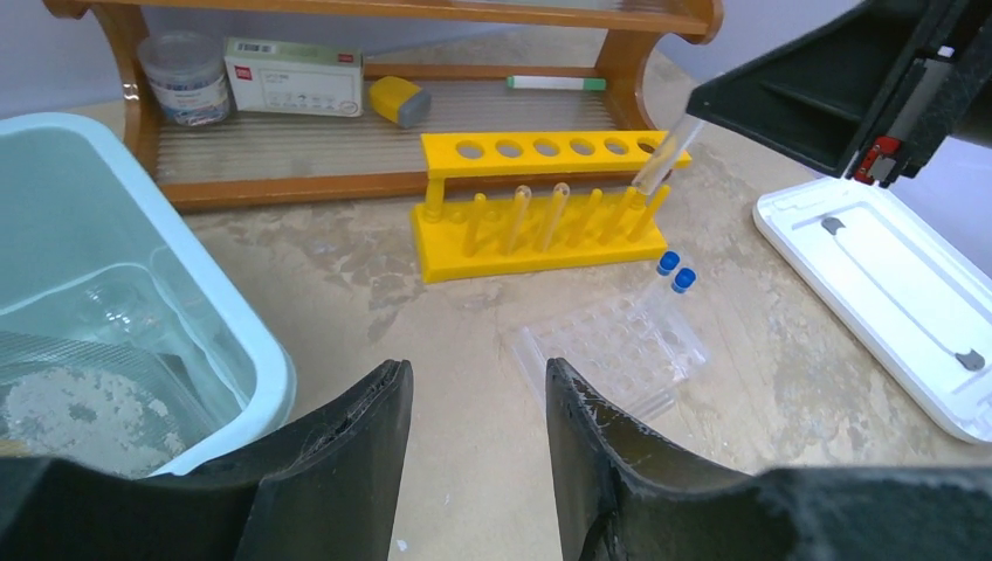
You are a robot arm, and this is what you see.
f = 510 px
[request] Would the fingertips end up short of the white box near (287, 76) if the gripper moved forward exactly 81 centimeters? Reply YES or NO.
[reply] NO
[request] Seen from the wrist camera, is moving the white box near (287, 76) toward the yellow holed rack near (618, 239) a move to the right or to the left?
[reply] Right
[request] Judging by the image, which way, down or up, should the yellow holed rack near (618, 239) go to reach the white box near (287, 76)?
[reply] Up
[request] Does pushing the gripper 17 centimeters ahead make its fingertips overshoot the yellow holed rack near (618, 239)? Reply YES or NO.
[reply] NO
